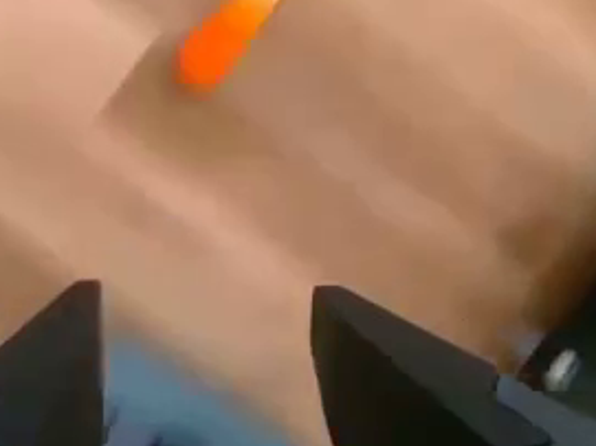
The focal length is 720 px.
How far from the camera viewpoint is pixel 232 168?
0.260m

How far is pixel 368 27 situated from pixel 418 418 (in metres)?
0.205

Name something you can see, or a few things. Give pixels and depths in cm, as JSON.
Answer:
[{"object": "orange handle", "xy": [232, 31], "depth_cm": 24.9}]

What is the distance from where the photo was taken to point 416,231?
283 mm

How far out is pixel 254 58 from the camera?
0.831ft

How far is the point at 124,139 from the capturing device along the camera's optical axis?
248 mm

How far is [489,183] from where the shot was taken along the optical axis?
28.5 cm

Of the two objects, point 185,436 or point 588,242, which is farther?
point 588,242

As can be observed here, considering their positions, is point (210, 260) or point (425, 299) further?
point (425, 299)

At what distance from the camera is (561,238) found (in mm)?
297

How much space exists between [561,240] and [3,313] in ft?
0.703

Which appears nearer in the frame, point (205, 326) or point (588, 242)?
point (205, 326)

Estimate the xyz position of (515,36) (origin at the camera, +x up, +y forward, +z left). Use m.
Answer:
(0.068, 0.275, -0.077)

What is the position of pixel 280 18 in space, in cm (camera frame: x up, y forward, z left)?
(7.2, 25.3, 0.7)

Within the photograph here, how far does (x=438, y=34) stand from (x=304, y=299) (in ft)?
0.358

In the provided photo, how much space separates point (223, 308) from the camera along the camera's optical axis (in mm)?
271

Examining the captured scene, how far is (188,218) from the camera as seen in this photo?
26.0 cm

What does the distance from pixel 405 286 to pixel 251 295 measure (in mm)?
59
